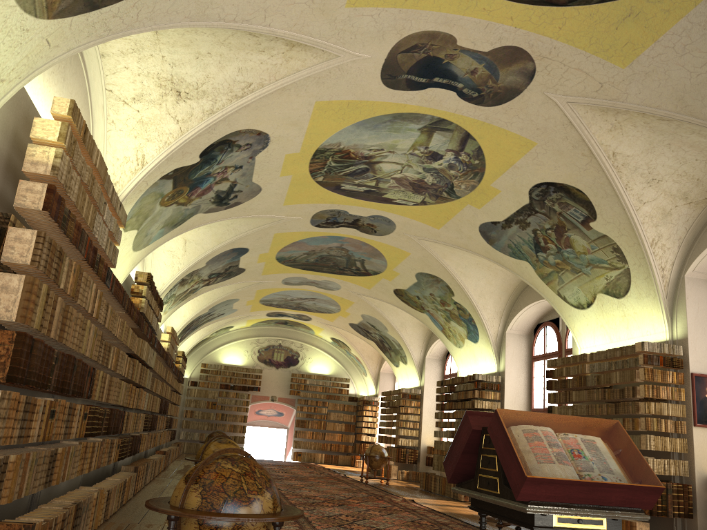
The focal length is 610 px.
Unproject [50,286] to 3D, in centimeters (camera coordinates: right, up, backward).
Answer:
(-343, -11, -693)

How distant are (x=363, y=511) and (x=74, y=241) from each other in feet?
30.4

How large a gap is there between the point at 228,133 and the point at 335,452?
2731 centimetres

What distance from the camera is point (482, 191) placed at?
1382 cm

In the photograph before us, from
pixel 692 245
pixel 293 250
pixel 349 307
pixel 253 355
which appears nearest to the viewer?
pixel 692 245

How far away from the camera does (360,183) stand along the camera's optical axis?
48.2 feet

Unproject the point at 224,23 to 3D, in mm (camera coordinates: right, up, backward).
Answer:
(-1623, 3196, -7716)

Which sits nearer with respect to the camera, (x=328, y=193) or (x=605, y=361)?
(x=605, y=361)

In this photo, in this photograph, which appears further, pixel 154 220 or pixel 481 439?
pixel 154 220

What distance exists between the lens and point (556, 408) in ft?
47.1

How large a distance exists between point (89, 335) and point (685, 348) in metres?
10.7

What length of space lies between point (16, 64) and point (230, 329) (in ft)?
97.7

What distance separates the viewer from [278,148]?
40.0ft

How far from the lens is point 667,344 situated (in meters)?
12.3

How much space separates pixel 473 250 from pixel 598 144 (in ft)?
20.3

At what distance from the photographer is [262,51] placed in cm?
909

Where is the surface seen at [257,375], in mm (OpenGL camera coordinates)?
(-5364, -5491, -34341)

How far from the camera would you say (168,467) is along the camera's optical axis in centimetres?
2172

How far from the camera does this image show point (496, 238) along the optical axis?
50.8 ft

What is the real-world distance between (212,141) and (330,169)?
361 centimetres

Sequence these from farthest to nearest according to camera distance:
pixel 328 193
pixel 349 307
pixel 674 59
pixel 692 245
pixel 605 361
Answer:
1. pixel 349 307
2. pixel 328 193
3. pixel 605 361
4. pixel 692 245
5. pixel 674 59

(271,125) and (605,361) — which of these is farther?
(605,361)

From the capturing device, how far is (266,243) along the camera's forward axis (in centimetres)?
1897
